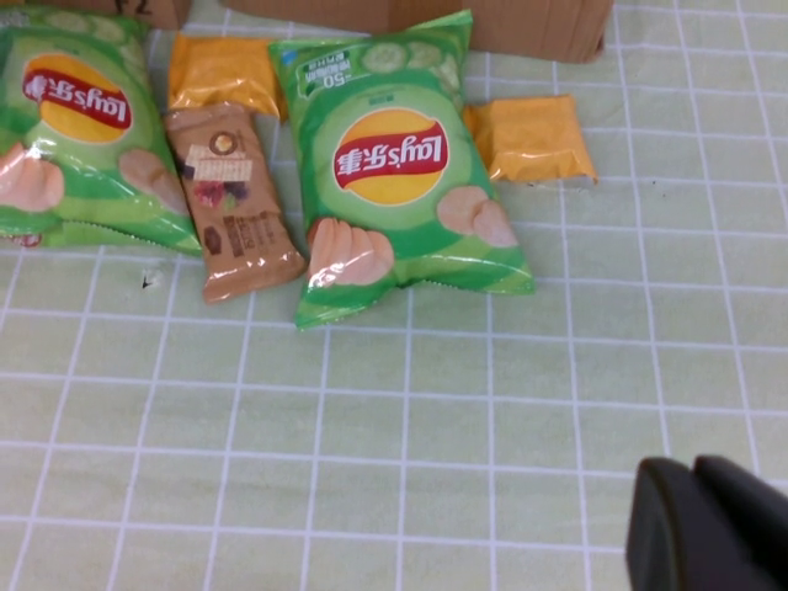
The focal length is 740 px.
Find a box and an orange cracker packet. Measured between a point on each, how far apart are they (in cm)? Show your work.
Box: pixel (548, 30), depth ≈ 50.9 cm
Orange cracker packet: pixel (530, 136), depth ≈ 47.6 cm
Difference in the image plane ≈ 8.1 cm
Depth difference = 50.9 - 47.6 = 3.3 cm
Distance = √(difference in the image plane² + depth difference²) = √(8.1² + 3.3²) = 8.7 cm
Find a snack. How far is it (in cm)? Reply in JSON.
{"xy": [403, 209], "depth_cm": 41.9}
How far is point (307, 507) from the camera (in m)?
0.395
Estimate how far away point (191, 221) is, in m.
0.454
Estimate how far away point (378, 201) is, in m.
0.421
